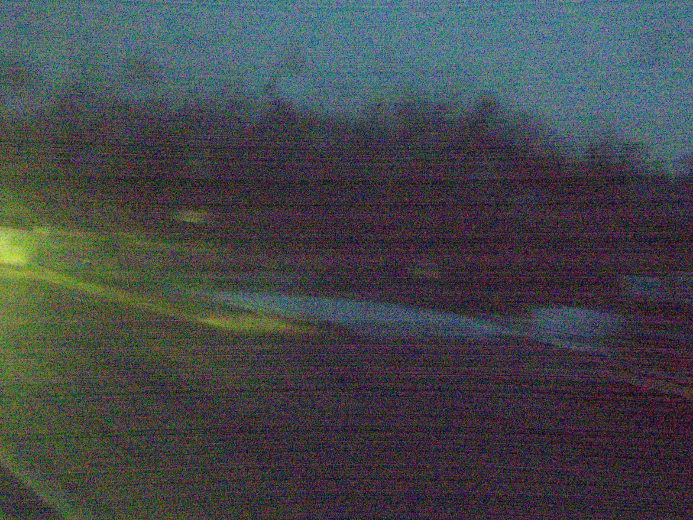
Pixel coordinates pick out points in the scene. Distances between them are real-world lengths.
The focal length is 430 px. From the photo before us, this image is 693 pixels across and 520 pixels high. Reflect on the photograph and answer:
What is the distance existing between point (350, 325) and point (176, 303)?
131 inches

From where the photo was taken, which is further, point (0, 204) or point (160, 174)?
point (0, 204)

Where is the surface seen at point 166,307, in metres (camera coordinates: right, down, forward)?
(-3.25, 0.82, 7.84)

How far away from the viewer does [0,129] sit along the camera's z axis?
2774 centimetres

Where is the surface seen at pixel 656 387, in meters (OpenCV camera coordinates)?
(3.38, 1.34, 4.49)

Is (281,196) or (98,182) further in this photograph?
(281,196)

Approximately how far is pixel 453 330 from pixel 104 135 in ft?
30.6

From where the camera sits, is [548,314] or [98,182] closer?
[98,182]

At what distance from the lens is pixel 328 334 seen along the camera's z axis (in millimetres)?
7792

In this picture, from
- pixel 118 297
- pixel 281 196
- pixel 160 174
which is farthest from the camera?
pixel 281 196

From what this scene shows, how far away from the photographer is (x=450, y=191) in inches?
697

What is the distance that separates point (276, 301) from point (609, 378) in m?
7.49

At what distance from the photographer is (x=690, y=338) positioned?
4.46 meters

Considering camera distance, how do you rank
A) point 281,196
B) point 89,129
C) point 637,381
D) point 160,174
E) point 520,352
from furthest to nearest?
1. point 281,196
2. point 160,174
3. point 89,129
4. point 520,352
5. point 637,381

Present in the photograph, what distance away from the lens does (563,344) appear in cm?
944

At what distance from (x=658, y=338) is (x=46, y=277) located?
1217cm

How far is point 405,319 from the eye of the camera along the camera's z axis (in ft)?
33.9

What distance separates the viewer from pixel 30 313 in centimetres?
671

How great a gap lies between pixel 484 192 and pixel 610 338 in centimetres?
1145

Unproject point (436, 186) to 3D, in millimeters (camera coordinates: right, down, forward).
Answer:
(2792, -2192, 13197)

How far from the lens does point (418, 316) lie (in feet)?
36.8

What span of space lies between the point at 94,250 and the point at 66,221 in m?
1.57

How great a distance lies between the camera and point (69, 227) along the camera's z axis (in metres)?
10.4
